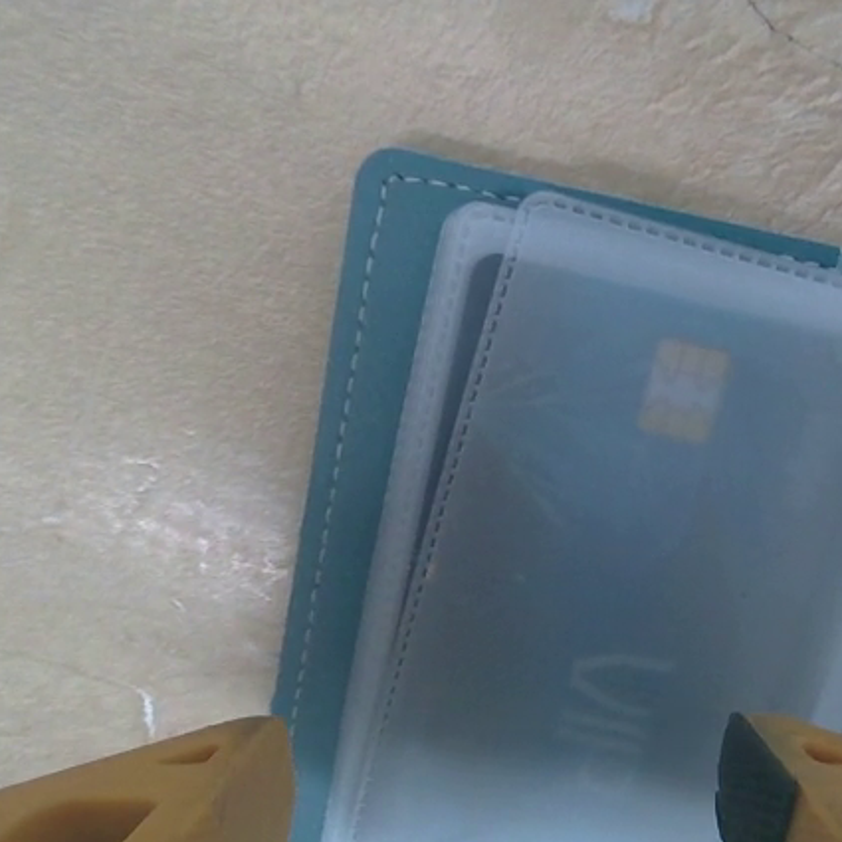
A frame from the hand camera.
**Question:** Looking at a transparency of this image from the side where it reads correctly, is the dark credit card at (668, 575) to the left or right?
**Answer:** Right

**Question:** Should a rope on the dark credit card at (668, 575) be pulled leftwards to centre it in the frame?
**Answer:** Yes

